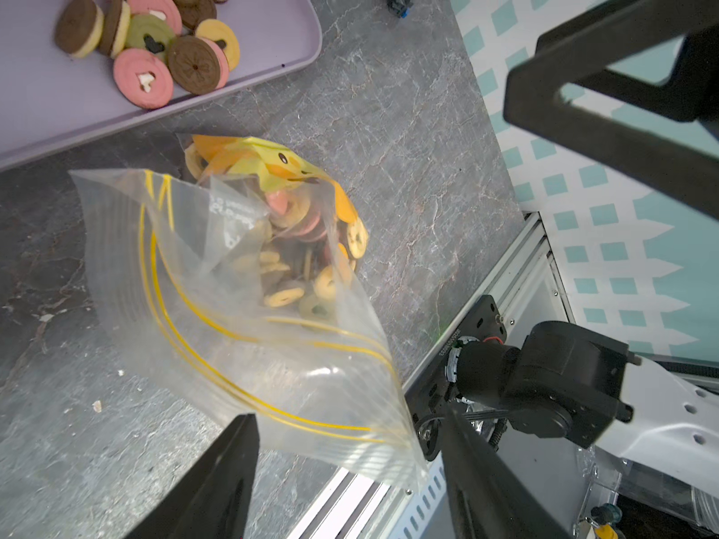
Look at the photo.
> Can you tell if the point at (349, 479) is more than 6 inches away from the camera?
yep
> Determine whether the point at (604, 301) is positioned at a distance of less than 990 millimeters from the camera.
yep
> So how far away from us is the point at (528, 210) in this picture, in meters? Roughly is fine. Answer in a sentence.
The z-distance from the camera to the point at (528, 210) is 0.54 meters.
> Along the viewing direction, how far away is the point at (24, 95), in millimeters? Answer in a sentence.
The z-distance from the camera to the point at (24, 95) is 155 millimeters.
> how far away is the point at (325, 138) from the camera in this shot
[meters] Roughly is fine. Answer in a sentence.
Measured from the camera, the point at (325, 138) is 0.28 meters away.
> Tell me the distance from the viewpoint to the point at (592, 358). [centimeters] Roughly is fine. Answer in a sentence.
The range from the camera to the point at (592, 358) is 26 centimeters.
